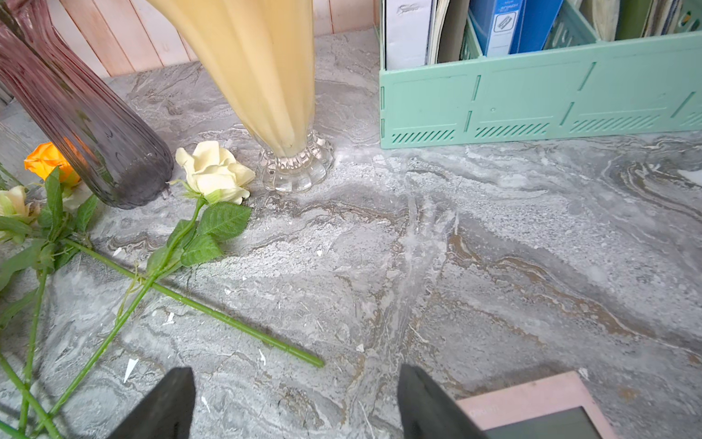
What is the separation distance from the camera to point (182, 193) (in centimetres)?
35.3

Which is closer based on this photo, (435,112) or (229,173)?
(229,173)

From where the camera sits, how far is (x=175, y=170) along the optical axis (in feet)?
1.247

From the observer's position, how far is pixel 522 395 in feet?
0.713

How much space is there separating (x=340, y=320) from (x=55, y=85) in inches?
12.83

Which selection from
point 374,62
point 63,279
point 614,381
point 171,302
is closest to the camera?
point 614,381

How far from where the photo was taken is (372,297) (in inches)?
10.68

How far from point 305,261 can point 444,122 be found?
7.47 inches

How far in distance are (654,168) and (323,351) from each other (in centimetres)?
31.8

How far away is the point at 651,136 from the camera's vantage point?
0.328 metres

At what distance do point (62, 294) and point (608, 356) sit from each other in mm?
495

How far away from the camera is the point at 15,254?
30.7 centimetres

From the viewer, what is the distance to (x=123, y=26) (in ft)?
1.688

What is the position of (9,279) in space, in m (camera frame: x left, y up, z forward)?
(0.406, -0.068, 0.303)

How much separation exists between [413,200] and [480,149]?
0.090 metres

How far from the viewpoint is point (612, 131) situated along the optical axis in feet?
1.073

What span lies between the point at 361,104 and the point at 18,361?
1.526 ft

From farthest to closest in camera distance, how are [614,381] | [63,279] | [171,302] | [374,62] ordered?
1. [374,62]
2. [63,279]
3. [171,302]
4. [614,381]

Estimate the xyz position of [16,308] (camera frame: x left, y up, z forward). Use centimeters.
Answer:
(37.8, -9.6, 29.1)

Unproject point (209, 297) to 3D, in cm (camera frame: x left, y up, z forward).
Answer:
(13.8, -7.1, 28.2)

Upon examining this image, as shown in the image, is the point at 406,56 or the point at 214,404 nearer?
the point at 214,404

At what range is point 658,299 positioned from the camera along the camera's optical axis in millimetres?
257

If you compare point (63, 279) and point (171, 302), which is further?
point (63, 279)
